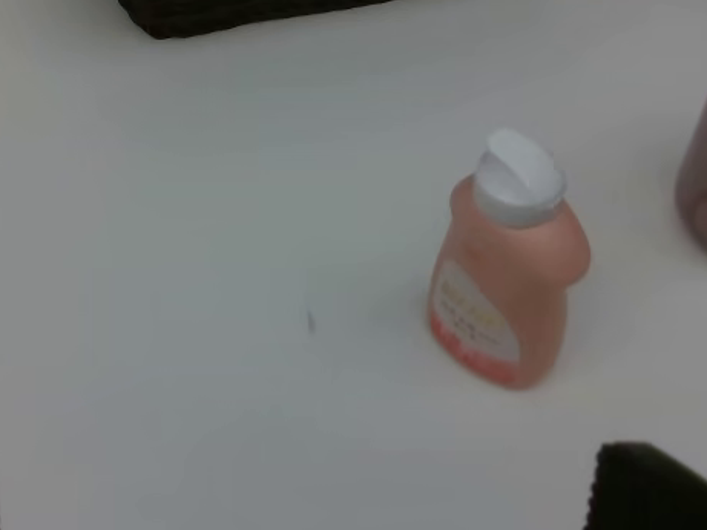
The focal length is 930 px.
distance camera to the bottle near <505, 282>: 31.9 centimetres
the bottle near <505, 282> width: 4.9 centimetres
